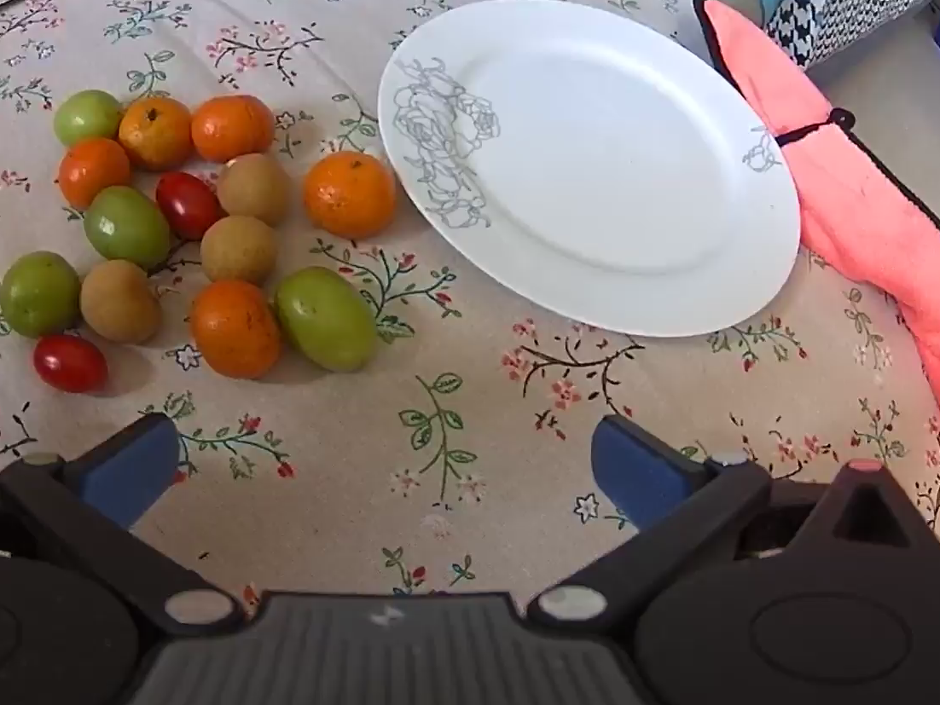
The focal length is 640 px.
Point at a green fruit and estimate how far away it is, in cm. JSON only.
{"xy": [324, 314], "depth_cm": 20.0}
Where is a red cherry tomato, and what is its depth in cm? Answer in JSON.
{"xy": [68, 365], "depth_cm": 19.2}
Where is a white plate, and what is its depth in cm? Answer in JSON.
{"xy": [594, 168], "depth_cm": 27.4}
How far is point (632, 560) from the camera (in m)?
0.063
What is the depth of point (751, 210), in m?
0.263
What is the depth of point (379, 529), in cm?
18.9
